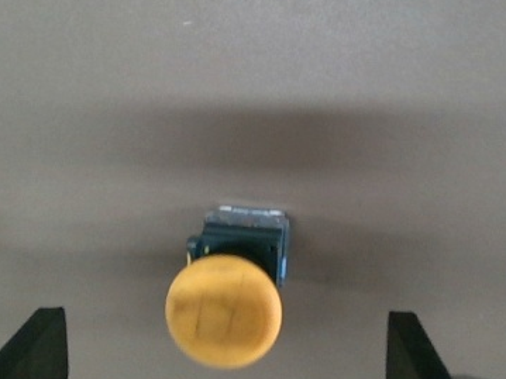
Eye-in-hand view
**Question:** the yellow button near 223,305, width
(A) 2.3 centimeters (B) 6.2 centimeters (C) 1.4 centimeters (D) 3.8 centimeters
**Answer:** D

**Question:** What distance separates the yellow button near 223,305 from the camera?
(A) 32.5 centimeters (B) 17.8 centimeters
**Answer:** B

